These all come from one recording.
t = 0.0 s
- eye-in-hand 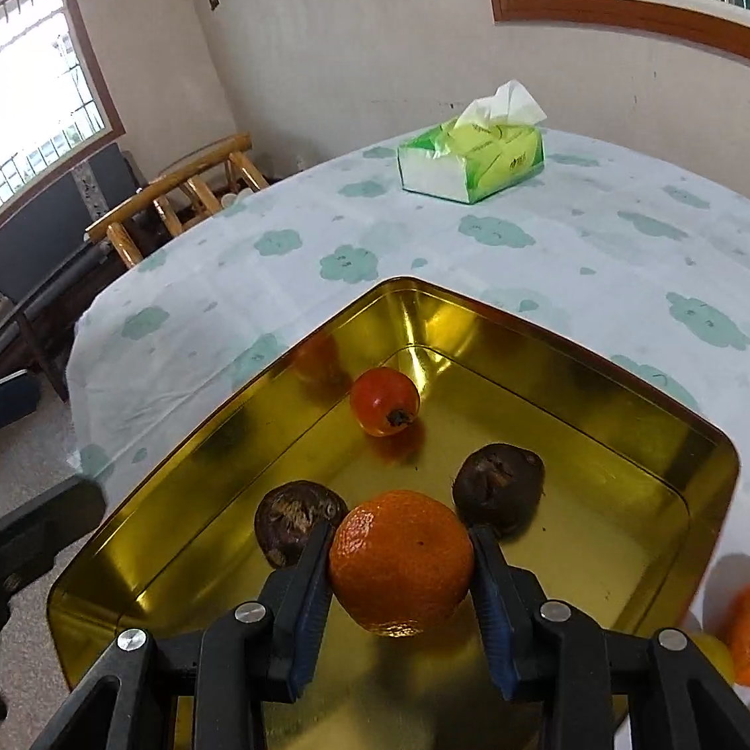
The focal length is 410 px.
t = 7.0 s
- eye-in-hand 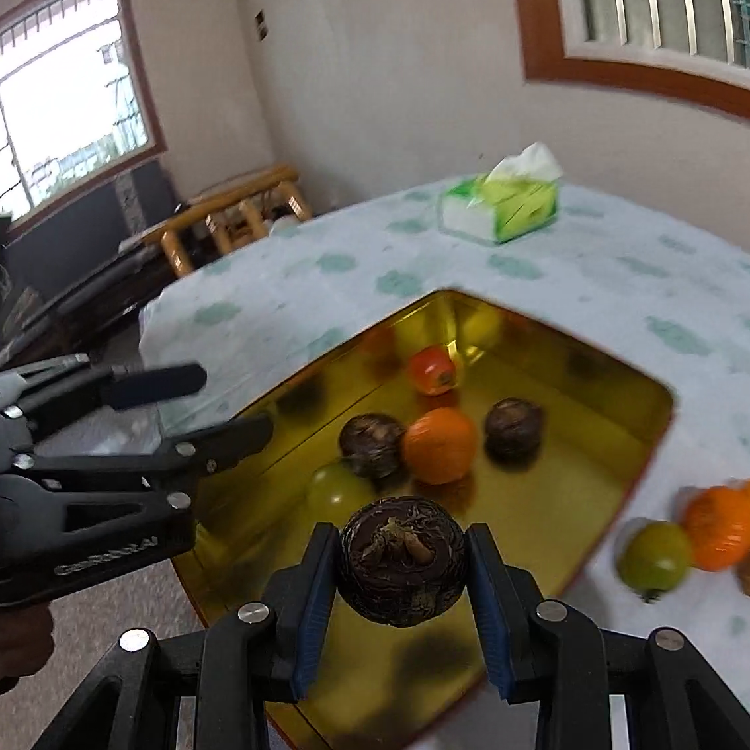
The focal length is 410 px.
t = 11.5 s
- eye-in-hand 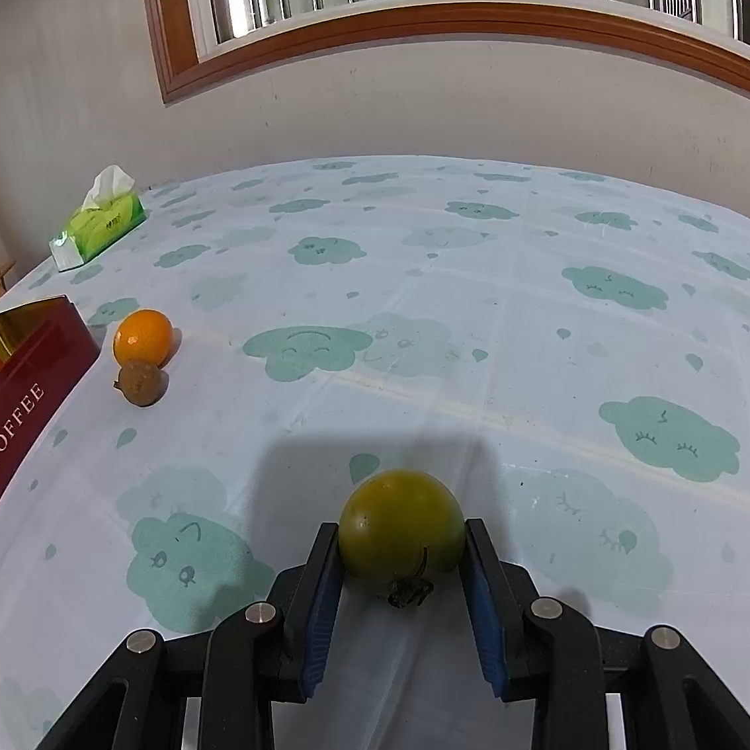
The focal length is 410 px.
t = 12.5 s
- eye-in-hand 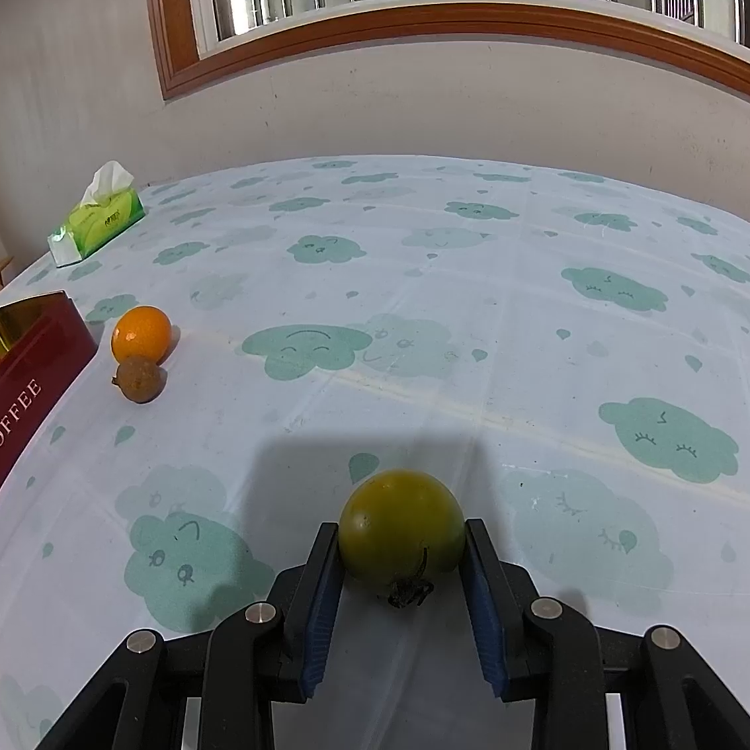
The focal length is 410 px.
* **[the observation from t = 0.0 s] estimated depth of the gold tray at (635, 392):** 13 cm
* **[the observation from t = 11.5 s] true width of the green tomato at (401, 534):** 3 cm
